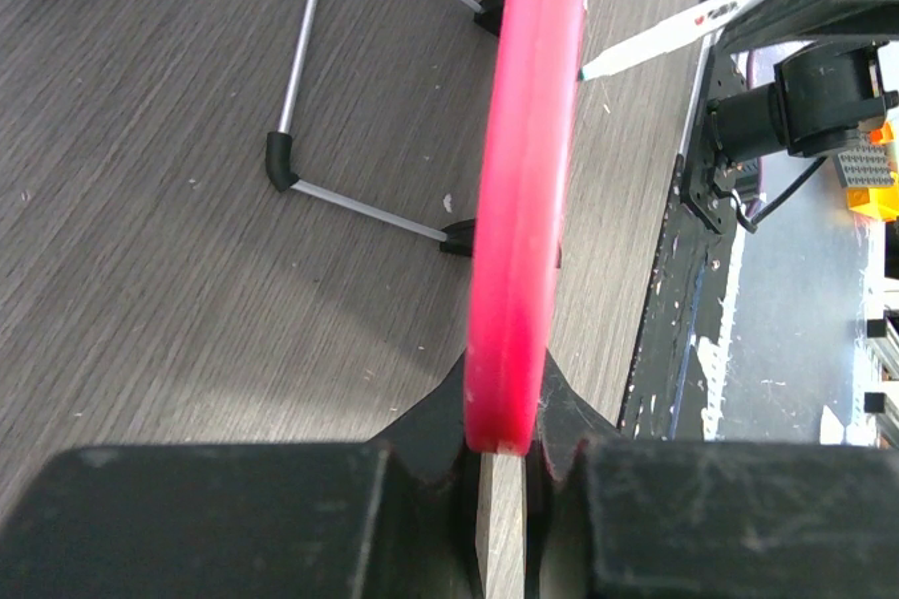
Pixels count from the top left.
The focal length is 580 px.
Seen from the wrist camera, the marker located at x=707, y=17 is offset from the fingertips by 6.7 cm right.
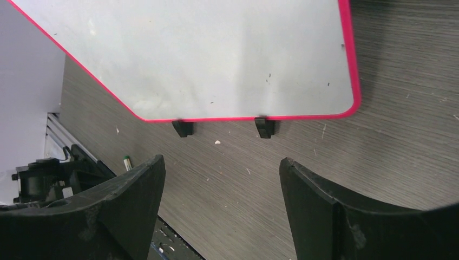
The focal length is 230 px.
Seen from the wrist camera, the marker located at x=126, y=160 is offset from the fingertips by 20.6 cm left.
